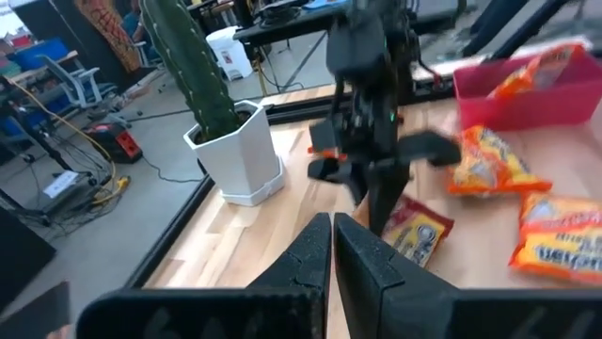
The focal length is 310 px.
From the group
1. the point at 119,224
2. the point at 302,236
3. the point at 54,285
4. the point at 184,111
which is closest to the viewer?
the point at 302,236

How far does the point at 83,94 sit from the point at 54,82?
45.3 cm

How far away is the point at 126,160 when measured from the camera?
10.225 ft

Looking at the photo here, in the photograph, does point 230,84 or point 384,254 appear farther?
point 230,84

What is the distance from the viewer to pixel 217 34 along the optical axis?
4.012m

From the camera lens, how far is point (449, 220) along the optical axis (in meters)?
0.356

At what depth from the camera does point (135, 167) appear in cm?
301.0

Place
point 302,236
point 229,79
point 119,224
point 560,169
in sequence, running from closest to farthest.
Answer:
point 302,236 → point 560,169 → point 119,224 → point 229,79

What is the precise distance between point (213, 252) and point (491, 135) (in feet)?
1.467

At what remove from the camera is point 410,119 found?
0.587 metres

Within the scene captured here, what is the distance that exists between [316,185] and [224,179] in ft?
0.508

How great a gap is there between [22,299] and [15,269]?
0.663ft

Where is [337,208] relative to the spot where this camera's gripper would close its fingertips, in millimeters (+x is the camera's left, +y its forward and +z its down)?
(-41, 353, 36)

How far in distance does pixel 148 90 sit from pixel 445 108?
5.626 metres

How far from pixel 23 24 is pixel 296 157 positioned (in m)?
5.403

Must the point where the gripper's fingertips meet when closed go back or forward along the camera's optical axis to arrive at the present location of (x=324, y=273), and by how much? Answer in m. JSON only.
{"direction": "back", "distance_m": 0.046}

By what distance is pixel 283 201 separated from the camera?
1.692 ft

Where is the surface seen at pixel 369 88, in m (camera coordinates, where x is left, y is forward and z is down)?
(-0.072, 0.336, -0.092)

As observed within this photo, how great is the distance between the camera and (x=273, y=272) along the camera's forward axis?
64 mm

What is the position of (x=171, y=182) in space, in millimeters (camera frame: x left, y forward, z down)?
(1111, 2557, 82)

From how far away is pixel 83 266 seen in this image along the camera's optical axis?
199.6cm

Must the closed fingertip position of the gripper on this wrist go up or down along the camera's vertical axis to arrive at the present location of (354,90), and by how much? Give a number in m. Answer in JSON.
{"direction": "up", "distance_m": 0.110}

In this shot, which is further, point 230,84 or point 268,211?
point 230,84

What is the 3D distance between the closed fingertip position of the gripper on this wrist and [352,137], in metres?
0.218

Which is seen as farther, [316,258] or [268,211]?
[268,211]

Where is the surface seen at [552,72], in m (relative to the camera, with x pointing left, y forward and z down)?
(-0.367, 0.444, -0.146)

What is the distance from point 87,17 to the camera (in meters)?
4.641
